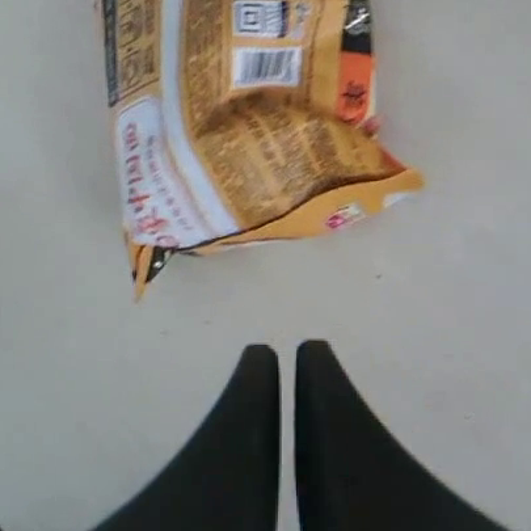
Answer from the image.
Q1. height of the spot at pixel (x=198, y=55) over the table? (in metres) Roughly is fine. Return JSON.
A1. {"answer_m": 0.06}

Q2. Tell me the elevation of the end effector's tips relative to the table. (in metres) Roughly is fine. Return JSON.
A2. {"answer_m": 0.17}

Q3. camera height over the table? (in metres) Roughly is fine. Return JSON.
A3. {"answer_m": 0.29}

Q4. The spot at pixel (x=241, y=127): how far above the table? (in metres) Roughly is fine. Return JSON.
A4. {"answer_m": 0.05}

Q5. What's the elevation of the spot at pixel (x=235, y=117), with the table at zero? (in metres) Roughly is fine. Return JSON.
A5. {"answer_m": 0.05}

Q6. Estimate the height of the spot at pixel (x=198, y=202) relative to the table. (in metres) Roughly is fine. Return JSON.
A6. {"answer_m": 0.05}

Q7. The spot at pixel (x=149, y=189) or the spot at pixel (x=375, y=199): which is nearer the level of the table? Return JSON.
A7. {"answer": "spot at pixel (x=375, y=199)"}

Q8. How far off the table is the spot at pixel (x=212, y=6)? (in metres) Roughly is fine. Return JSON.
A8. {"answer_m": 0.06}

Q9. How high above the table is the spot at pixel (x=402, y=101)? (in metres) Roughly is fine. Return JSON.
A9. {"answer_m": 0.00}

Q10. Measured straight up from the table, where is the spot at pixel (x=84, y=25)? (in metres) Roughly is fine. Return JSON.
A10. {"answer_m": 0.00}

